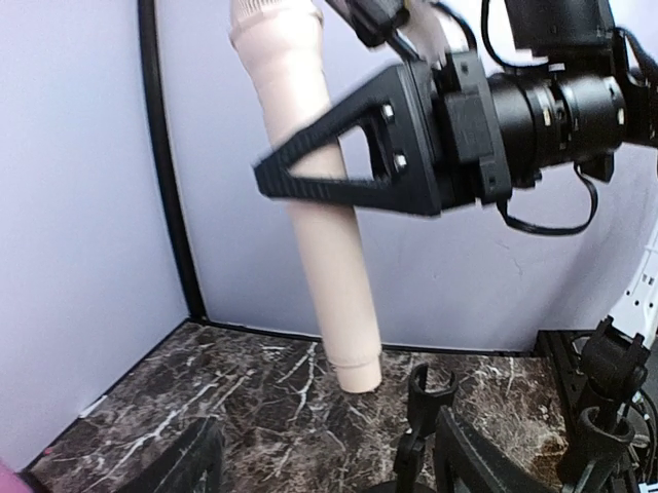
Input: Distance between end-effector fingertips and the beige microphone?
Output: 16.1 centimeters
